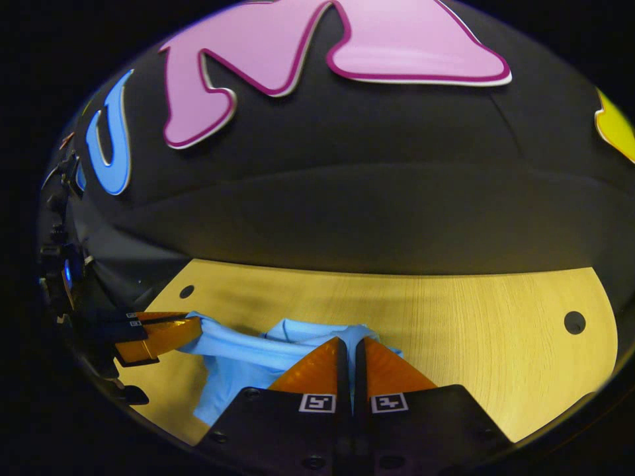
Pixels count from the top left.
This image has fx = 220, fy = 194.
I'm wondering how far the point at x=367, y=157 is from the point at x=400, y=317. Give it in cm.
Approximately 25.3 centimetres
Please tell me the depth of the point at x=441, y=260 as seen from the camera. Give it in cm.
Approximately 27.7 centimetres
What's the depth of the point at x=367, y=157 in this frame, in cm?
Approximately 19.0 centimetres
Find the depth of the point at x=400, y=317. Give it in cm.
Approximately 27.7 centimetres
Depth to the point at x=199, y=299, please. Give it in cm.
Approximately 44.0 centimetres
